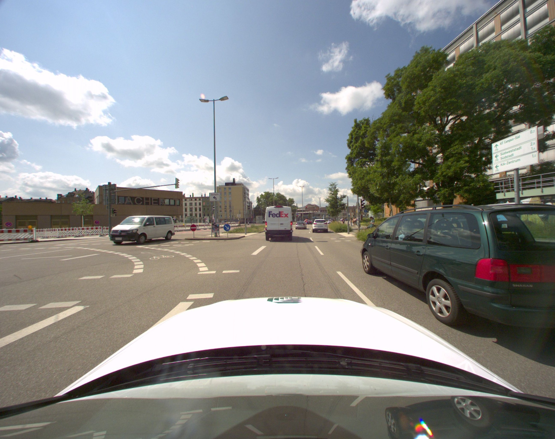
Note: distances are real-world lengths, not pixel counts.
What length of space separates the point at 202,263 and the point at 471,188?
2278 centimetres

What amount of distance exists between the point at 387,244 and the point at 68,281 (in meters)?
7.88

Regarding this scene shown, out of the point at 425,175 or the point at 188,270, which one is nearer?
the point at 188,270

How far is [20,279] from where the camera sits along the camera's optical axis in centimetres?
548

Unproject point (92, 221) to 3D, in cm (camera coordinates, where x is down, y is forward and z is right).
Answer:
(58, 3253, -2964)

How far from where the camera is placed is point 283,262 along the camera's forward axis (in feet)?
24.8

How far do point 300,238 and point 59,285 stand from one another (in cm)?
1424

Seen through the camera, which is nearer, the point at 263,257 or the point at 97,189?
the point at 263,257

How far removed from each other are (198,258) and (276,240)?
8070mm

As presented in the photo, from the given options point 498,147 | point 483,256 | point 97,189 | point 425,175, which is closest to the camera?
point 483,256

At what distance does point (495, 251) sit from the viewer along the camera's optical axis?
2339 mm

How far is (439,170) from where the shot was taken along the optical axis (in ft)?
65.4

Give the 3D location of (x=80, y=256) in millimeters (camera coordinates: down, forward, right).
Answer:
(1670, 9240, -8952)

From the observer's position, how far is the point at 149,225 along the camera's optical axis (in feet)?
48.2

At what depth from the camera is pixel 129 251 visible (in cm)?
1095

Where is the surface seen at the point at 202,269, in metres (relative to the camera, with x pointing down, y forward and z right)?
(1.59, 6.53, -2.47)

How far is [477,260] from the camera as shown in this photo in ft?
8.13

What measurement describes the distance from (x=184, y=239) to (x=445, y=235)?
1836 cm

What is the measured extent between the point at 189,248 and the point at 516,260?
1171 cm

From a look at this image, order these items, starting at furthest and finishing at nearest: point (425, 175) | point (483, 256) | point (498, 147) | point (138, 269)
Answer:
1. point (425, 175)
2. point (138, 269)
3. point (498, 147)
4. point (483, 256)

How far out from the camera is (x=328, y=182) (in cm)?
3072

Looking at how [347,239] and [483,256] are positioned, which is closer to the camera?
[483,256]

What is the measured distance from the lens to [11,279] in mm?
5493
